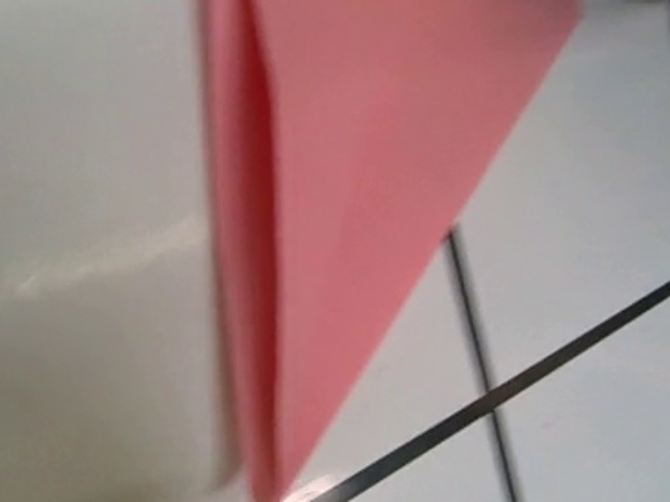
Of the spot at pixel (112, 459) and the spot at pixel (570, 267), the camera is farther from the spot at pixel (570, 267).
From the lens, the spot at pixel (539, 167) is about 16 cm away.
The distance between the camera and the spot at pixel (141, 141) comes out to 11 cm.
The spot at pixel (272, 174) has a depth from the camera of 12 cm.
